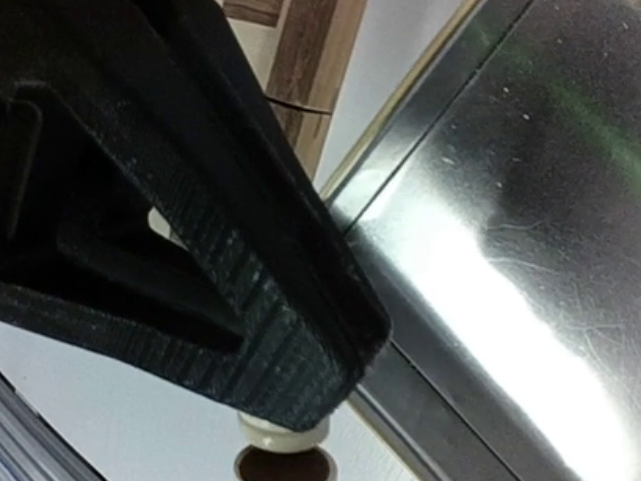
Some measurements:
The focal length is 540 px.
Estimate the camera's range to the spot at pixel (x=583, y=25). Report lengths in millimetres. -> 168
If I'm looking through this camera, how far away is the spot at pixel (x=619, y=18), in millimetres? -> 161
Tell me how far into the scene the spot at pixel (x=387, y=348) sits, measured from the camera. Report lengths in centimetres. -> 21.5
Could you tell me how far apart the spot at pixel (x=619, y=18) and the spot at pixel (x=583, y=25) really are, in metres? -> 0.014
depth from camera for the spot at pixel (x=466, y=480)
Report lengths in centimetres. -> 17.7
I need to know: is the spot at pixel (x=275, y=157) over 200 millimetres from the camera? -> no
